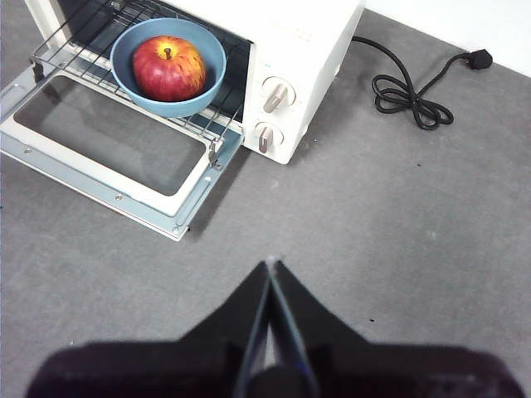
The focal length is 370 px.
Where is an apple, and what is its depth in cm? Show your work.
Pixel: (168, 65)
Edges: (133, 68), (205, 68)
Span in pixels = 205 - 133 = 72 px
True span ~ 7.5 cm
Depth = focal length * true span / span in pixels = 370 * 7.5 / 72 = 38.5 cm
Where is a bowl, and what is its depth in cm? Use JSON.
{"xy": [205, 41], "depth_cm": 41.5}
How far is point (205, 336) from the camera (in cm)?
8.1
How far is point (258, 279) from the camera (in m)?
0.111
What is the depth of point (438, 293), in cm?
48.3
